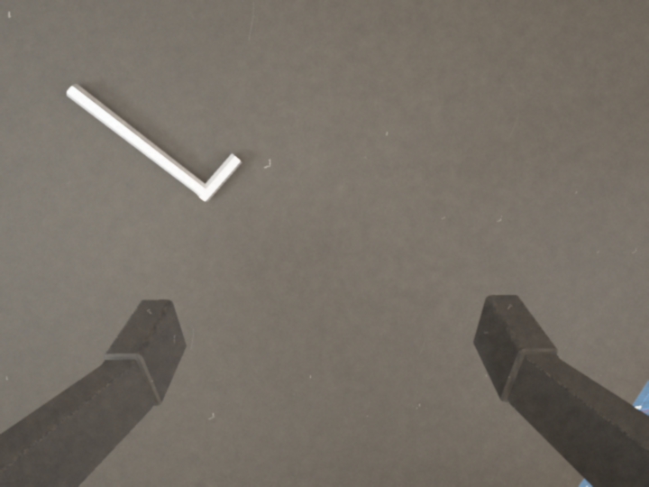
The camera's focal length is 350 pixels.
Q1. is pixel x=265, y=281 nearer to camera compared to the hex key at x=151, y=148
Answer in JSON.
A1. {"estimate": false}

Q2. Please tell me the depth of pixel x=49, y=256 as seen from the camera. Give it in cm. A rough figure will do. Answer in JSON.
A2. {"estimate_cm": 16}

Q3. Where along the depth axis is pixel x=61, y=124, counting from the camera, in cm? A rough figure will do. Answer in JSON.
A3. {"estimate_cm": 14}

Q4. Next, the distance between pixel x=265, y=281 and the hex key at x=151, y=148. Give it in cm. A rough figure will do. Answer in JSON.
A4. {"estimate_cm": 9}

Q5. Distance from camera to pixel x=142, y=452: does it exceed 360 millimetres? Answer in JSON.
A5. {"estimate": false}

